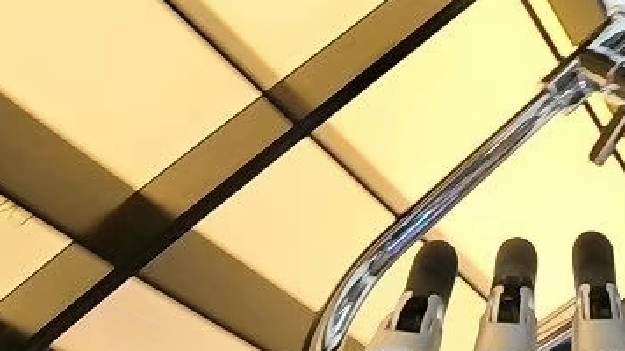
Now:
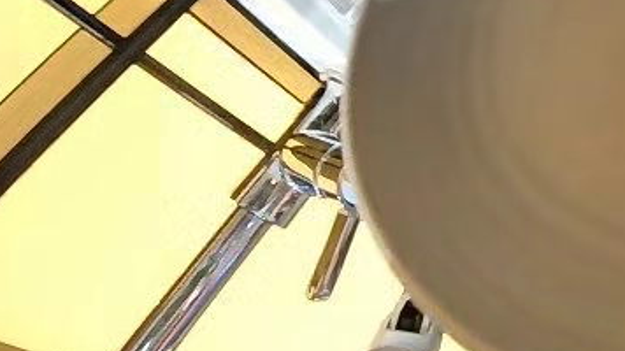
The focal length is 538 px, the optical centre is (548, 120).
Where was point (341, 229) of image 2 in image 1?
[621, 117]
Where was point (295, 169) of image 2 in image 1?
[589, 71]
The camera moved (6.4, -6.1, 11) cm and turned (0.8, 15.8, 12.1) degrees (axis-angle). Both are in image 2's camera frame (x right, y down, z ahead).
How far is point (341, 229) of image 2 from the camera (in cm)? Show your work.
Match in image 1: (621, 117)
Lens distortion: small
With the camera's turn undone = (621, 117) rotated by (-0.8, -15.8, -12.1) degrees = (471, 125)
Disparity in x = 471 - 341 = 130 px
Pixels from centre = 471 - 548 = -77 px
Depth = (focal length * move right - pixels from centre * move ahead) / disparity = (538 * 6.4 - (-77) * 11) / 130 = (3443.2 - (-847)) / 130 = 4290.2 / 130 = 33.0 cm
